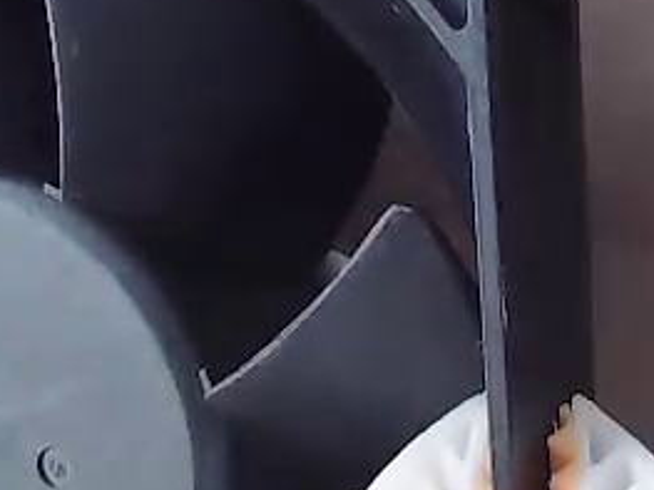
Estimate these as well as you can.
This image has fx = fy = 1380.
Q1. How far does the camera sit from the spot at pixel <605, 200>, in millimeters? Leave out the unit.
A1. 174

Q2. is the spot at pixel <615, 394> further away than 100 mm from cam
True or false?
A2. true

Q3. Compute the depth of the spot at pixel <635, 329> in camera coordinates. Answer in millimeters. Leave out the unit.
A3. 174

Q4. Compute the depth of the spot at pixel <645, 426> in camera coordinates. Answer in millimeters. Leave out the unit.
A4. 174

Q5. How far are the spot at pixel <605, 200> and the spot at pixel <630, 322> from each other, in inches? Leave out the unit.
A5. 0.6

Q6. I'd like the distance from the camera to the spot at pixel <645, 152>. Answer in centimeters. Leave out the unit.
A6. 17.2

